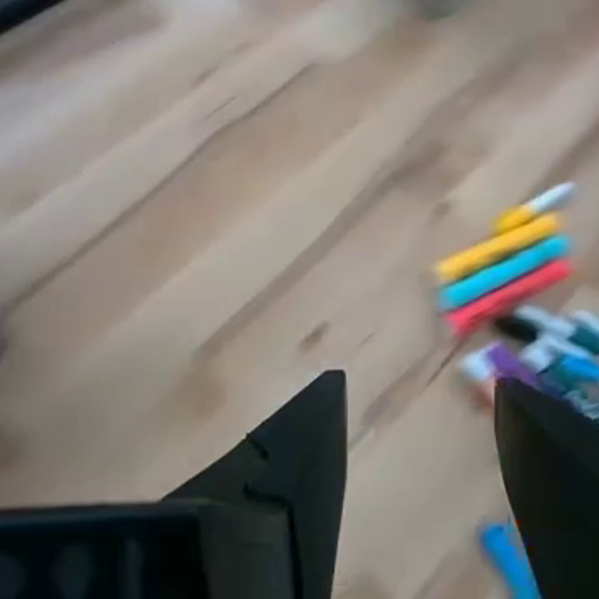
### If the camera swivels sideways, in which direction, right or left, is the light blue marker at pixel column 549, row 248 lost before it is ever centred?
Left.

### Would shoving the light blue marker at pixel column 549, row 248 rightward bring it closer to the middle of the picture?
No.

